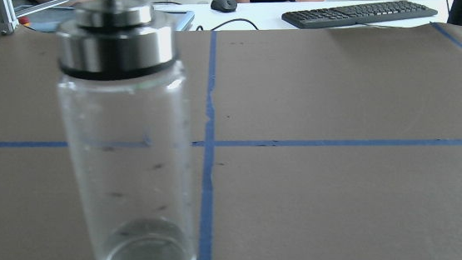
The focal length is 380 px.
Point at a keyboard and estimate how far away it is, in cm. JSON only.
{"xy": [374, 12], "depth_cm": 112.2}
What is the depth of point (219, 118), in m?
0.440
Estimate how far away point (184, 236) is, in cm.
22.5
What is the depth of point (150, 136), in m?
0.177
